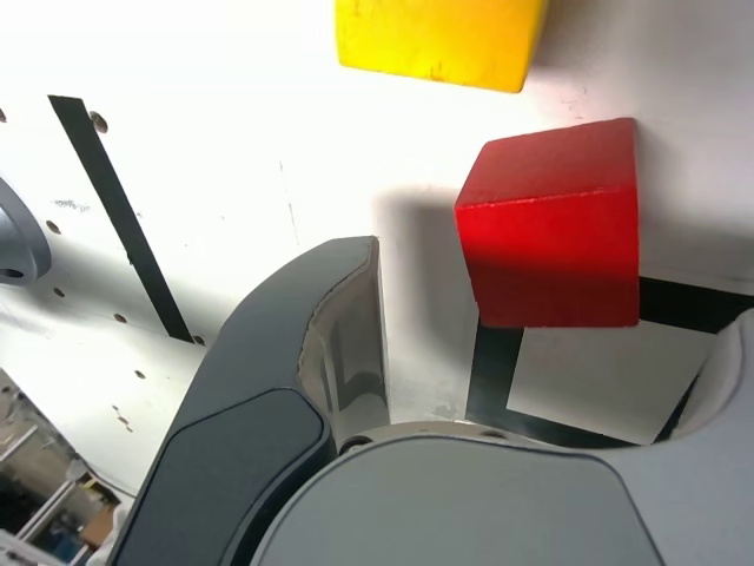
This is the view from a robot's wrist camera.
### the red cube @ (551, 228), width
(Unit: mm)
40

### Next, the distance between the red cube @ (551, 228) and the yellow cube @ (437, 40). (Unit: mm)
48

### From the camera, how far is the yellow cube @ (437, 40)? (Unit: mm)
89

